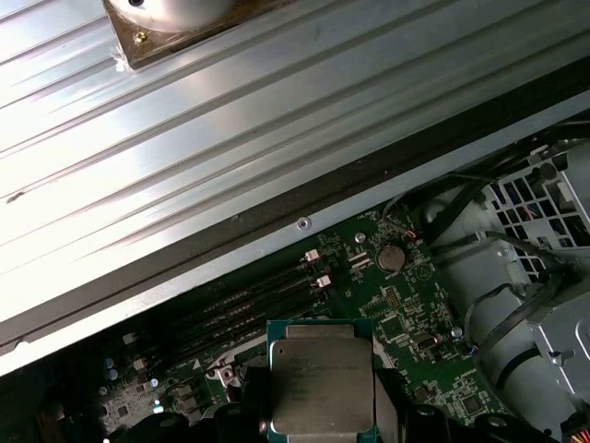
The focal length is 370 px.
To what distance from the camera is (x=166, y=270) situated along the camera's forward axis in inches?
5.37

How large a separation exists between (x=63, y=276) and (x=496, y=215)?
1.151ft

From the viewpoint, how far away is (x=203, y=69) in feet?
0.997

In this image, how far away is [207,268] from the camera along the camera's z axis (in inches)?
5.30

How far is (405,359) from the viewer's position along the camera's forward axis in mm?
273

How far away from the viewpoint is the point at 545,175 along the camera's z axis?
216mm

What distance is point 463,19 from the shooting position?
300mm

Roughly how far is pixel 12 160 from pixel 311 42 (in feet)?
0.886

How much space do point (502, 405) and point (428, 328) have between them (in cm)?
7.5

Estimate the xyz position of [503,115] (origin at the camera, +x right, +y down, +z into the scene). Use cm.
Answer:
(7.8, -4.2, 13.6)

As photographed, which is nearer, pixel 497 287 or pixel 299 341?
pixel 299 341

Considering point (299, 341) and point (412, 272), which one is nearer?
point (299, 341)

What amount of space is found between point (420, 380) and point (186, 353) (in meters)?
0.178

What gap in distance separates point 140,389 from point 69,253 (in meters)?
0.124

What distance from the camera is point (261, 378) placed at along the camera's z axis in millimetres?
136

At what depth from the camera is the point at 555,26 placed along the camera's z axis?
0.296 metres

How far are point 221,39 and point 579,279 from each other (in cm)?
31.1

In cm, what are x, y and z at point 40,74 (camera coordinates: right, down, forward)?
(-21.9, -13.0, 30.9)

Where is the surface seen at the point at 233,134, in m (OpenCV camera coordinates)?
(-0.050, -0.075, 0.298)

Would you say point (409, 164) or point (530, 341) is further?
point (530, 341)

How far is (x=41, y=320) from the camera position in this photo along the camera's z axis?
0.138m
